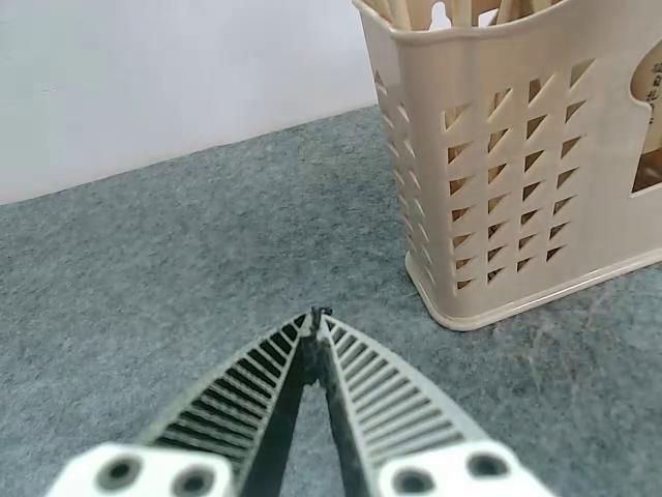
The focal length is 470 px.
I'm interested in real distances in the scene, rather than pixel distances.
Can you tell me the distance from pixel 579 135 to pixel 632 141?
28 millimetres

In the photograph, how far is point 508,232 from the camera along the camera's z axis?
0.210 meters

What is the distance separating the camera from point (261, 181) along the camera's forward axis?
1.327ft

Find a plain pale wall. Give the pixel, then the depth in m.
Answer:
[156,84], 0.431 m

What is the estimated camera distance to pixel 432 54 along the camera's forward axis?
0.148 metres

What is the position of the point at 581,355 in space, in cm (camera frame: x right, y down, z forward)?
(12.0, 5.2, 22.4)

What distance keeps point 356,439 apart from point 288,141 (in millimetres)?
389

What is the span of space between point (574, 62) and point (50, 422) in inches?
12.47

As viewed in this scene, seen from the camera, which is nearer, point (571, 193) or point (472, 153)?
point (472, 153)

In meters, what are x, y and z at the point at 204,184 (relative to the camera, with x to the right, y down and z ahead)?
(-0.114, -0.057, 0.424)

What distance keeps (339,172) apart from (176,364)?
197mm

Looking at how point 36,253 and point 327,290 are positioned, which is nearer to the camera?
point 327,290

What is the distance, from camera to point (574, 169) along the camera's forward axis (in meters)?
0.194

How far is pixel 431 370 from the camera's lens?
238 millimetres

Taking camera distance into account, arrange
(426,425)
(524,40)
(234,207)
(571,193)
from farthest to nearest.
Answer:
1. (234,207)
2. (571,193)
3. (524,40)
4. (426,425)

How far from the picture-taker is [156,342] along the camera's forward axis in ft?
0.979

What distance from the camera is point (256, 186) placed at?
401mm

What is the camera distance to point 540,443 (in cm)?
20.1
